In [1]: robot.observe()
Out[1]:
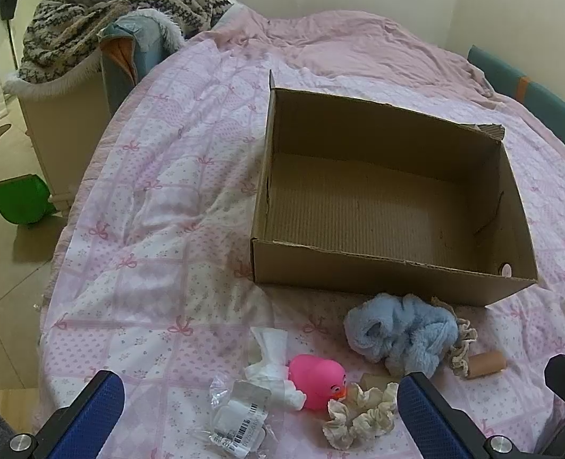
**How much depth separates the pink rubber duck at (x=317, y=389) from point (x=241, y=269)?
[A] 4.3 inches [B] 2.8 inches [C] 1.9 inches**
A

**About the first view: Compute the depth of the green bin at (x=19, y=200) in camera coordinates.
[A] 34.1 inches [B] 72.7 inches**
A

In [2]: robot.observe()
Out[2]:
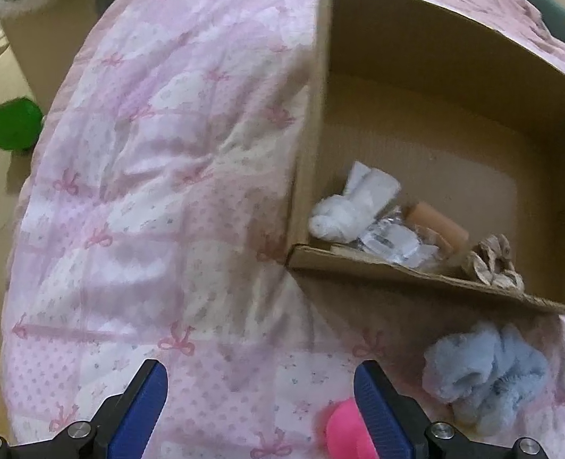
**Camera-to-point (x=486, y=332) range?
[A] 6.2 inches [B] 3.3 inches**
A

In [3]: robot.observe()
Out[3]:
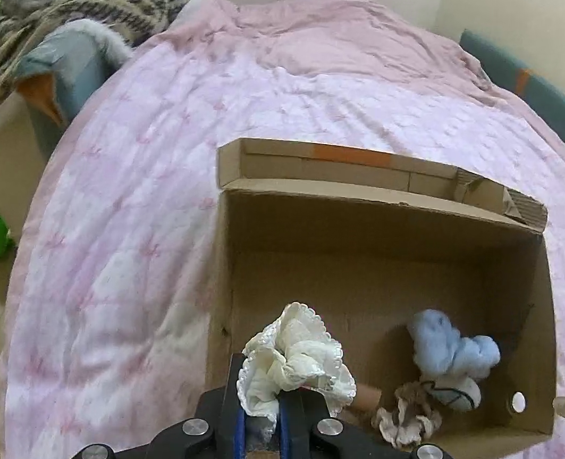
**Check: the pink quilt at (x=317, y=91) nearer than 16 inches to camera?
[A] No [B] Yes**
A

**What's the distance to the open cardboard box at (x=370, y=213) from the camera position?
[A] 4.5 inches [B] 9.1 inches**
B

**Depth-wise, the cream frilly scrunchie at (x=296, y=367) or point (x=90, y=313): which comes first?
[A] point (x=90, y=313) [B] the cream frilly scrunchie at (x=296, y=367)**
B

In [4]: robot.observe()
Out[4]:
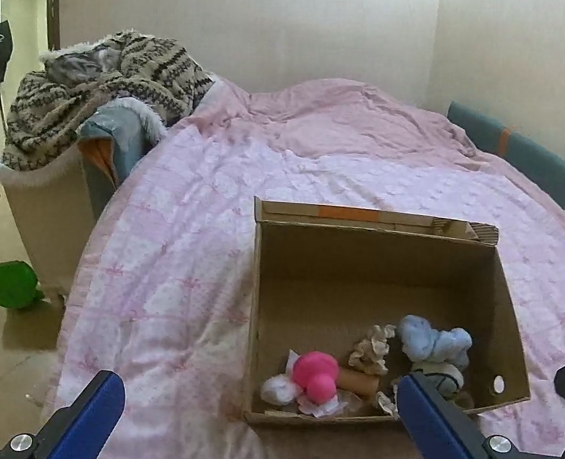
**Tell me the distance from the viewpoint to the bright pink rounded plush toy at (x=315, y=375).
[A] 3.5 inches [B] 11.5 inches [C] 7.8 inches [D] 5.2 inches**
B

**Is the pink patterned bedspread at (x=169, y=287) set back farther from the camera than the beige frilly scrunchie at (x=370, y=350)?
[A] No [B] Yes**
B

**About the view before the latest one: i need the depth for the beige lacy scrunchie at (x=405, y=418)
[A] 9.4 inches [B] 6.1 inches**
A

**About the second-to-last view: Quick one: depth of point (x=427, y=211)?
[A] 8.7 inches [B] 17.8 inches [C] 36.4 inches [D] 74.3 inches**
A

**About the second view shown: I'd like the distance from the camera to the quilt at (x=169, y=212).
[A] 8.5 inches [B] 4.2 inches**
A

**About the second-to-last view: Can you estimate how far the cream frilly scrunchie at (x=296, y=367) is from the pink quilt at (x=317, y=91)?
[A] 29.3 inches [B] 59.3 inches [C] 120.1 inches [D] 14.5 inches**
A

